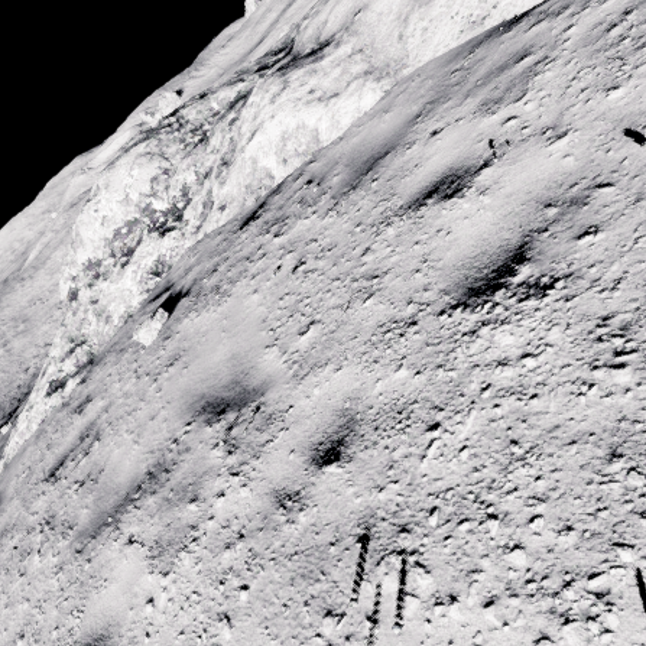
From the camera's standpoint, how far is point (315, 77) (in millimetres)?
6293

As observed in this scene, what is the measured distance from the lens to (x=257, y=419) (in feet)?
11.1

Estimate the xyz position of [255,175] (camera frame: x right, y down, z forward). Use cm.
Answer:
(-97, -206, 655)

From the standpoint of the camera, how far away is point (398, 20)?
5.59 metres

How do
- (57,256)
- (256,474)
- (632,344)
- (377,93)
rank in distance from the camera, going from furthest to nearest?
(57,256)
(377,93)
(256,474)
(632,344)

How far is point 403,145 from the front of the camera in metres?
4.16

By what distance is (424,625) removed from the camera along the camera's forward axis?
6.14 feet

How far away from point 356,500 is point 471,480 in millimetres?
646

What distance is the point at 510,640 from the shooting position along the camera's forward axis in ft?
5.43

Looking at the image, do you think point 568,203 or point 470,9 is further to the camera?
point 470,9

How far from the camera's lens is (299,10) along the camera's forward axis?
57087mm

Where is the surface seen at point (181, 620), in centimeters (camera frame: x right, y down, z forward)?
(-88, 185, 278)

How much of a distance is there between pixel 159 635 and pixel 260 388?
5.71 feet

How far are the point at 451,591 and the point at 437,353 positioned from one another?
120cm

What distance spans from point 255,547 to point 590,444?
1907mm

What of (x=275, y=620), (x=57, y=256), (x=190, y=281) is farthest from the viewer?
(x=57, y=256)

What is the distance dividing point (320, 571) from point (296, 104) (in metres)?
5.64

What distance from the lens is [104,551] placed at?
3.80 metres

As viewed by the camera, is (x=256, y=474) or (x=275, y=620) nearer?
(x=275, y=620)

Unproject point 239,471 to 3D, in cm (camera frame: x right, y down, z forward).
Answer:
(-59, 105, 320)

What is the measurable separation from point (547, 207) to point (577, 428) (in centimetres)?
135

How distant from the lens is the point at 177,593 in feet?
9.64

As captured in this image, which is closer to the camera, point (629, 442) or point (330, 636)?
point (629, 442)
